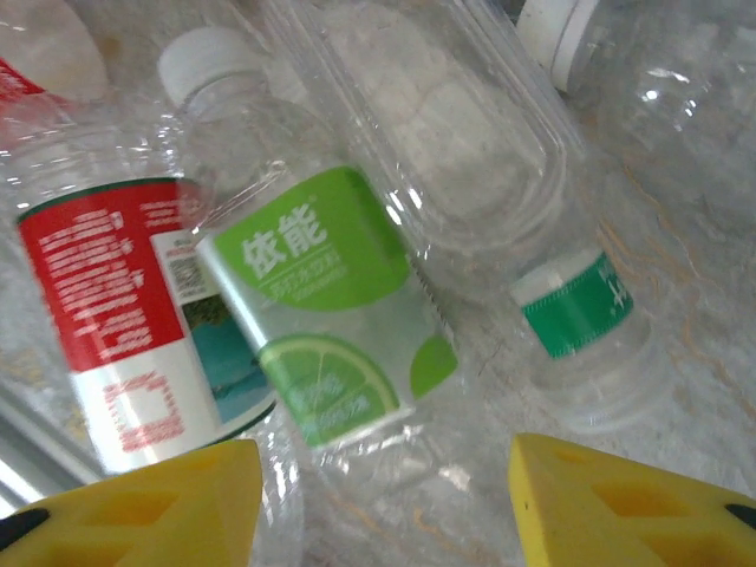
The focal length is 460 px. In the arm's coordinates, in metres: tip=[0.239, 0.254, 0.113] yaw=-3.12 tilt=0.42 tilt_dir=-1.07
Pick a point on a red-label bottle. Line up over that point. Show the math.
Red-label bottle: pixel (112, 320)
Where the gripper would land: (413, 394)
Error right in the picture ≈ -0.093 m
Error up in the picture ≈ 0.022 m
Picture right, in the arm's axes = (cos(yaw), sin(yaw)) = (cos(-3.12), sin(-3.12)) = (-1.000, -0.022)
Picture up, in the arm's axes = (-sin(yaw), cos(yaw)) = (0.022, -1.000)
Move = error right × picture right + error up × picture up = -0.093 × (-1.000, -0.022) + 0.022 × (0.022, -1.000) = (0.093, -0.020) m
Target = tip + move = (0.239, 0.254) + (0.093, -0.020) = (0.332, 0.234) m
Distance to move = √(0.093² + (-0.020)²) = 0.095 m
Already lined up (within 0.02 m)? 0.095 ≥ 0.02, so no
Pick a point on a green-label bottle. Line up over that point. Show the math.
Green-label bottle: pixel (325, 312)
Where the gripper would land: (413, 394)
Error right in the picture ≈ -0.024 m
Error up in the picture ≈ 0.025 m
Picture right, in the arm's axes = (cos(yaw), sin(yaw)) = (cos(-3.12), sin(-3.12)) = (-1.000, -0.022)
Picture up, in the arm's axes = (-sin(yaw), cos(yaw)) = (0.022, -1.000)
Move = error right × picture right + error up × picture up = -0.024 × (-1.000, -0.022) + 0.025 × (0.022, -1.000) = (0.025, -0.024) m
Target = tip + move = (0.239, 0.254) + (0.025, -0.024) = (0.264, 0.230) m
Distance to move = √(0.025² + (-0.024)²) = 0.035 m
Already lined up (within 0.02 m)? 0.035 ≥ 0.02, so no
